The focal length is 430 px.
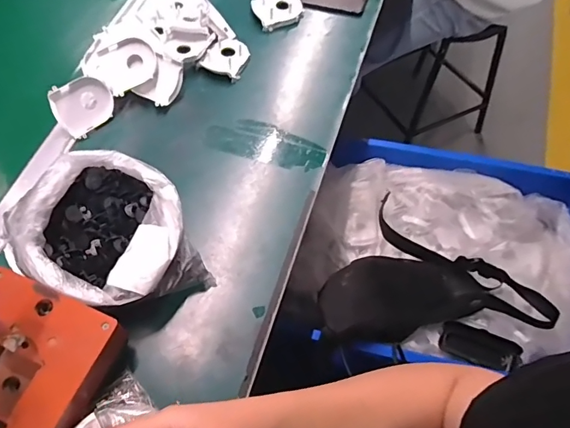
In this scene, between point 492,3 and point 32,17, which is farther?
point 492,3

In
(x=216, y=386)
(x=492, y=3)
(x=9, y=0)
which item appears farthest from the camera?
(x=492, y=3)

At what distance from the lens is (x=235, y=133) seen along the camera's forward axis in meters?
0.627

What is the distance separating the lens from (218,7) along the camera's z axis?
755 mm

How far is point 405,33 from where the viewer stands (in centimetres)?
116.3

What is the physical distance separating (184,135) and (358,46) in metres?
0.314

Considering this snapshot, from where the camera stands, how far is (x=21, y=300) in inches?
15.42

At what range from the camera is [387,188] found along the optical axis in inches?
32.85

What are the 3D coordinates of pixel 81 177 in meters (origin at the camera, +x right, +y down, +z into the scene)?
(-0.247, -0.044, 0.499)

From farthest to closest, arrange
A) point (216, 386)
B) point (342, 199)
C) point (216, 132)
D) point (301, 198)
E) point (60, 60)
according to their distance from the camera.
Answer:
1. point (60, 60)
2. point (342, 199)
3. point (216, 132)
4. point (301, 198)
5. point (216, 386)

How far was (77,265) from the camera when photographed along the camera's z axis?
1.449ft

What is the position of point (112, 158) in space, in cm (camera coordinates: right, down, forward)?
(-21.2, -6.7, 51.2)

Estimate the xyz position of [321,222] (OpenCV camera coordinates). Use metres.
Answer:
(0.058, 0.017, 0.757)

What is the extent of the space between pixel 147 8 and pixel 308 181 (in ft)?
1.439

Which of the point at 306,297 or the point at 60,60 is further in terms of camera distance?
the point at 60,60

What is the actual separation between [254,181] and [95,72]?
0.937 feet

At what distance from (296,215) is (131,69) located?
0.321 metres

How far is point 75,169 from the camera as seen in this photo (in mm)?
483

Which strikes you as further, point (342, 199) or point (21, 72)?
point (21, 72)

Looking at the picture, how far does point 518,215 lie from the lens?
81.9cm

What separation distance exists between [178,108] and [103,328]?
370 mm

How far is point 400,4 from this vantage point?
1124mm

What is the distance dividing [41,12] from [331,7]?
60.9 cm
